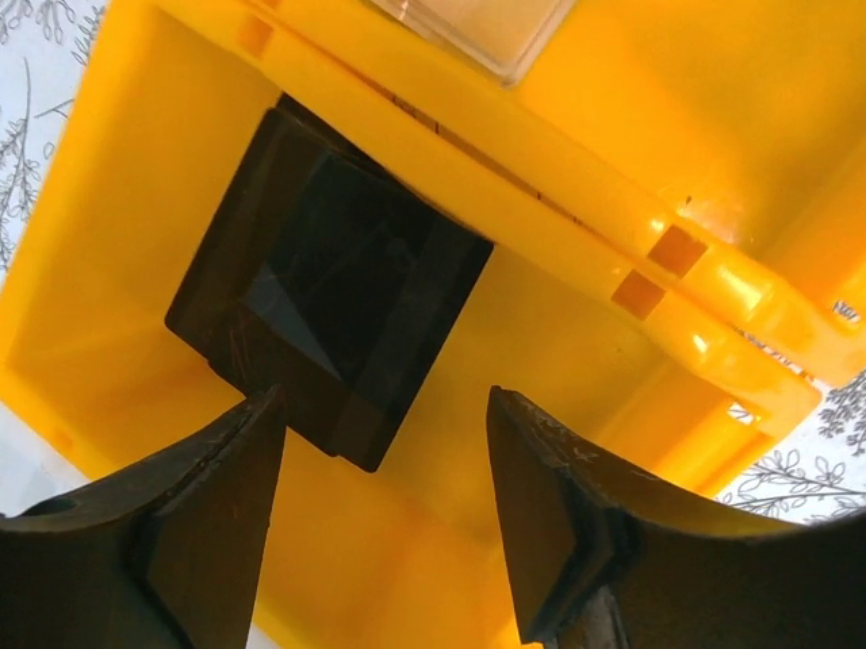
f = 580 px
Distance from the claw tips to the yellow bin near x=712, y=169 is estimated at 0.11 meters.
